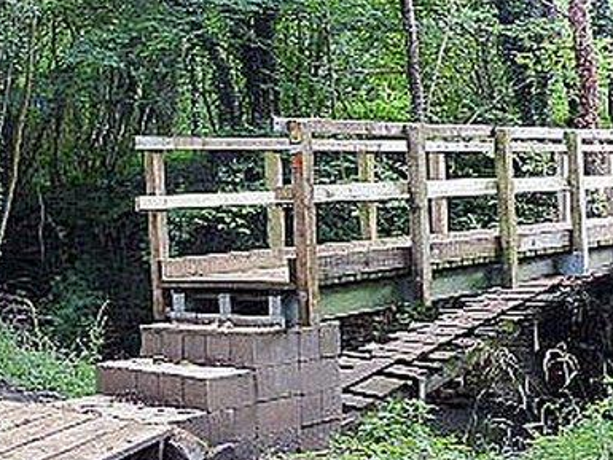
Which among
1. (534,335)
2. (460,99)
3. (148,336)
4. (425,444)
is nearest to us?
(425,444)

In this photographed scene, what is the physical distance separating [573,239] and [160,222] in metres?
3.58

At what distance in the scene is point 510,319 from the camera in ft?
33.5

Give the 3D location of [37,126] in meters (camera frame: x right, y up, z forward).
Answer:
(-3.32, 1.28, 14.26)

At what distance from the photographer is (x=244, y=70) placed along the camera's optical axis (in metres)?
14.5

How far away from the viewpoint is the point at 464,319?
32.8 feet

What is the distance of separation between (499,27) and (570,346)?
4719 mm

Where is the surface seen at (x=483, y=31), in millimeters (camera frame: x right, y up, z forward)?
(2284, 2575, 14592)

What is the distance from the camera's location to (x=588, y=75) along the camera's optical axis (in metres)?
12.4

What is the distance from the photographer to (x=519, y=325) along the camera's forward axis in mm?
10374

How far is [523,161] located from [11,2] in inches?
251

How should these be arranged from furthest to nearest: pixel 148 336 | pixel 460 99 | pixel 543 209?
pixel 460 99 → pixel 543 209 → pixel 148 336

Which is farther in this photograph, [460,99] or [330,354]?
[460,99]

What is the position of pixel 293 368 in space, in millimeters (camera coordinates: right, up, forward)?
(-75, -819, 6721)

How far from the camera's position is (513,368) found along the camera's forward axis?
33.2 ft

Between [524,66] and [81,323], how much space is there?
21.5ft

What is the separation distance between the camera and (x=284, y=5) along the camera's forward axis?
13.5 meters

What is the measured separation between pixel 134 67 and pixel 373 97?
10.3 ft

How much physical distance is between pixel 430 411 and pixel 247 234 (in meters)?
4.65

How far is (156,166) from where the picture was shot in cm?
753

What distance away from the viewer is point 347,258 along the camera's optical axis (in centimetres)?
721

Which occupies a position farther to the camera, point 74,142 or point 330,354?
point 74,142

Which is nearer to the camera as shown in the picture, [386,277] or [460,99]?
[386,277]
